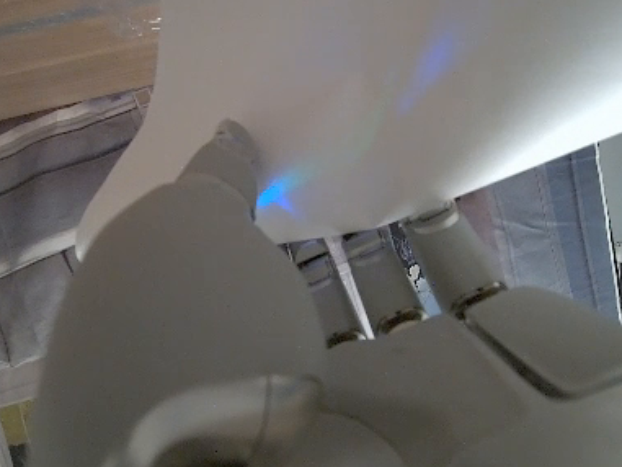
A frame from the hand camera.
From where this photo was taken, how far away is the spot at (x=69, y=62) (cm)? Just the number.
43.5
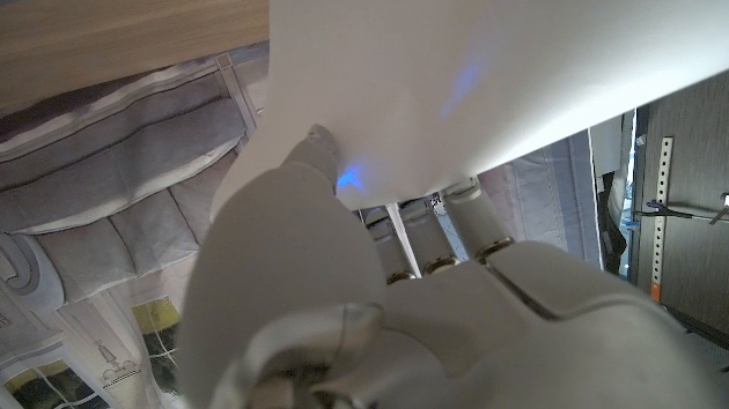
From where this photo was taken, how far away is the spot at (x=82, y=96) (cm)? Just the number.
53.2
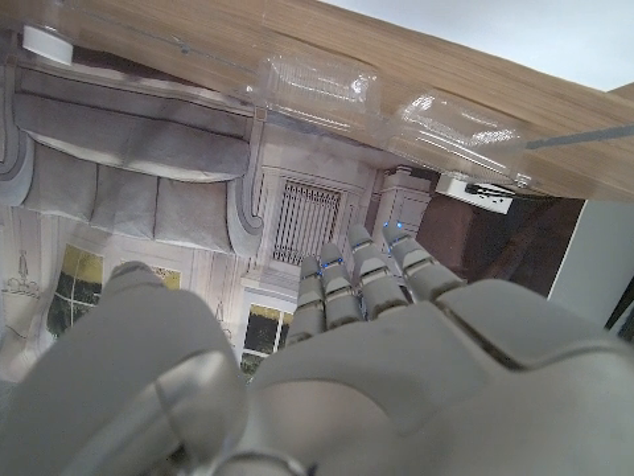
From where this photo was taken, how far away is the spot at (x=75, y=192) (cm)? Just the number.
73.8
